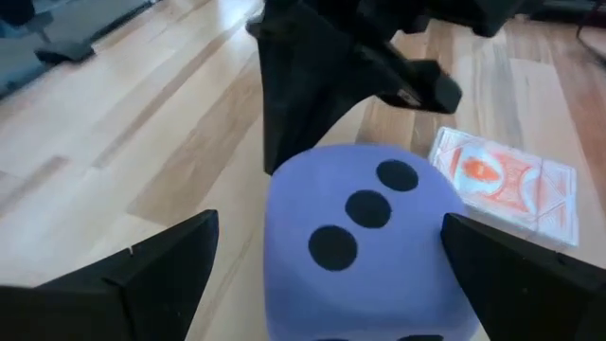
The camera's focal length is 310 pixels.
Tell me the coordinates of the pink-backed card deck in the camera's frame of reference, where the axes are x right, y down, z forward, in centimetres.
13.5, 0.6, 20.2

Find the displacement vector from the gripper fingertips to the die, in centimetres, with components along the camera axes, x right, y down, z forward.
1.1, 0.8, -0.2

